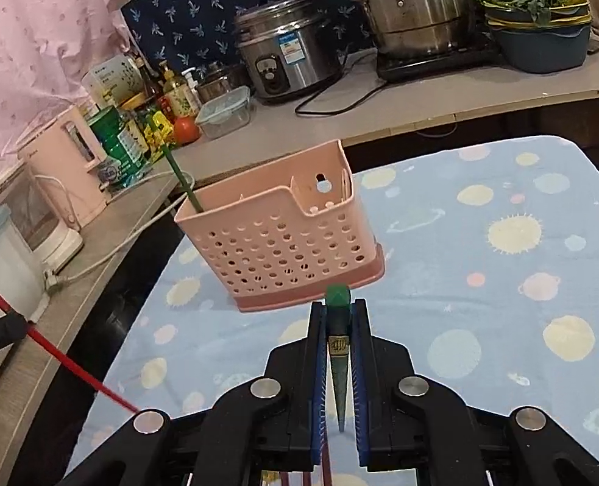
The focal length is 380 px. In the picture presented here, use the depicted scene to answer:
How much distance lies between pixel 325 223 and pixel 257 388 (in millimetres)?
294

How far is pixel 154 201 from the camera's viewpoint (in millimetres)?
686

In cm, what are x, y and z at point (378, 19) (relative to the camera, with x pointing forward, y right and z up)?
(69.1, 16.0, 47.5)

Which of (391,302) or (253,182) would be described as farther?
(253,182)

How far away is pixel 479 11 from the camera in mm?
666

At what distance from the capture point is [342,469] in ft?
0.852

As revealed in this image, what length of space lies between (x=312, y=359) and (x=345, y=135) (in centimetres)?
60.2

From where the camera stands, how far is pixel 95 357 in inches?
26.70

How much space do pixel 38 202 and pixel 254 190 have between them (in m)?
0.679

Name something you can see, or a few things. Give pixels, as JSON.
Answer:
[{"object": "green chopstick", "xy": [338, 299]}]

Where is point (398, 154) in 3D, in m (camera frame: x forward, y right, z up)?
(0.661, 0.180, 0.162)

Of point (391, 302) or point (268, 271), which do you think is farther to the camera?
point (268, 271)

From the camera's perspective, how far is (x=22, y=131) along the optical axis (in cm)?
75.2

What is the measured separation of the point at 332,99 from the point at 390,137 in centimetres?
24.3

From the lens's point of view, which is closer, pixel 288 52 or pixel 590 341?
pixel 590 341

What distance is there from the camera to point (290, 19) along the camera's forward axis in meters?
0.802

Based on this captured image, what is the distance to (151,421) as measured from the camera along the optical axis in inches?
2.58

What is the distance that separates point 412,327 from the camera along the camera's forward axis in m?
0.333
